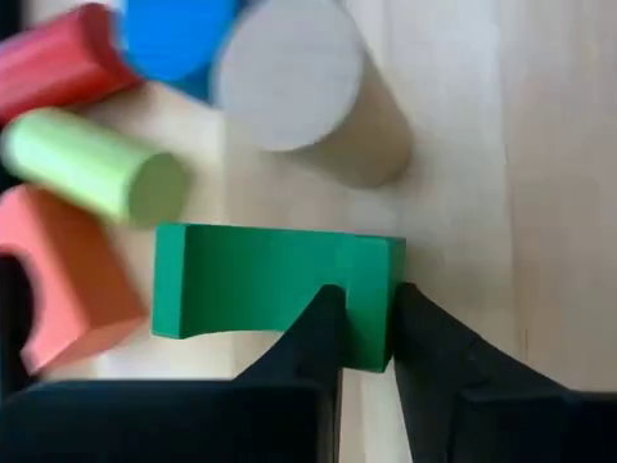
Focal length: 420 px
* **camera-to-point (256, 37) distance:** 0.08 m
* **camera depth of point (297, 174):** 0.14 m
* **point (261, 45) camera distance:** 0.08 m
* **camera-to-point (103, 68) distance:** 0.15 m
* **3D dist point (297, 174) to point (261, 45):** 0.06 m
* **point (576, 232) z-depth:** 0.11 m
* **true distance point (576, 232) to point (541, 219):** 0.01 m
